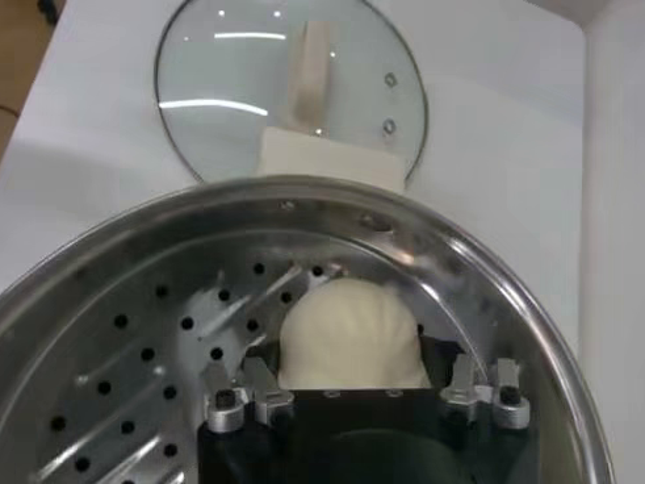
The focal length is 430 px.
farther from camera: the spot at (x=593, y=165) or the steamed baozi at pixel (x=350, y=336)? The spot at (x=593, y=165)
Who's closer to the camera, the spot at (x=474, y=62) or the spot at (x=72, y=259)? The spot at (x=72, y=259)
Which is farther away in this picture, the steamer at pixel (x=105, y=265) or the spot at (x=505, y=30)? The spot at (x=505, y=30)
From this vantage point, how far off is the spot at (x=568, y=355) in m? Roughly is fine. ~0.22m
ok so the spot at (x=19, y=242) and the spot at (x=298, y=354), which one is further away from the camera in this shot The spot at (x=19, y=242)
